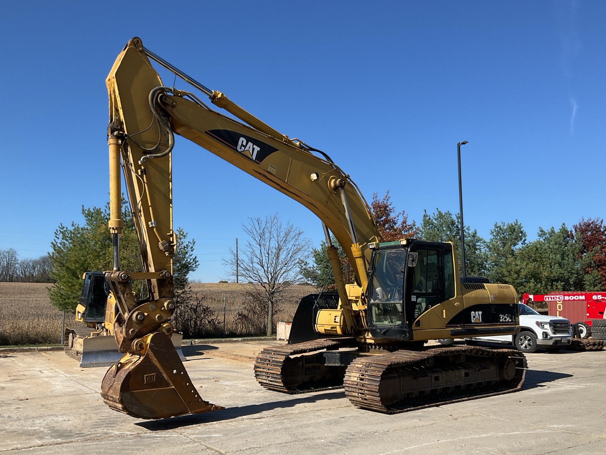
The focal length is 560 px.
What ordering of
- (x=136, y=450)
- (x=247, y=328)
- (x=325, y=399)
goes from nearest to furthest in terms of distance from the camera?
(x=136, y=450) < (x=325, y=399) < (x=247, y=328)

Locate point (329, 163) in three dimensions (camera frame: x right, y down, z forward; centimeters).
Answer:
(49, -120, 1061)

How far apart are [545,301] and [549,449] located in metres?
21.3

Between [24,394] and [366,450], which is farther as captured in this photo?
[24,394]

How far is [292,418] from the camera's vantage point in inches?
339

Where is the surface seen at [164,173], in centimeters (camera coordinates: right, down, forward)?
(-212, -82, 853)

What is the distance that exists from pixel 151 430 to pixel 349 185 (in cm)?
563

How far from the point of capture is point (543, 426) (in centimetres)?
810

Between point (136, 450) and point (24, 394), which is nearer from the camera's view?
point (136, 450)

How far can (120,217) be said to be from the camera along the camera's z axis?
7828 millimetres

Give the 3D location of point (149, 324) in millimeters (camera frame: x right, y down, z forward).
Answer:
(-2176, 1376, 7860)

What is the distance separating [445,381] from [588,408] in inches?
93.2

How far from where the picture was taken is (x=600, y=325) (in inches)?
889

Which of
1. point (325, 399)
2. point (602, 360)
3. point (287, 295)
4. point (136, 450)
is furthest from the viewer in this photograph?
point (287, 295)

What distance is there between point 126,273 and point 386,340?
494cm

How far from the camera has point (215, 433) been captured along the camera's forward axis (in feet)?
25.1

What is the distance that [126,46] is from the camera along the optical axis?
8.40 meters

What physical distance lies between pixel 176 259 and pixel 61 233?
15.4 ft

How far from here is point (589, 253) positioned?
117 feet

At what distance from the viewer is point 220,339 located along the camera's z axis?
23929 mm

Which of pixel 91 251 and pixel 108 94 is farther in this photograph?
pixel 91 251

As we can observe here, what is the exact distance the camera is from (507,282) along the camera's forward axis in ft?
103

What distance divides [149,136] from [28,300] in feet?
128
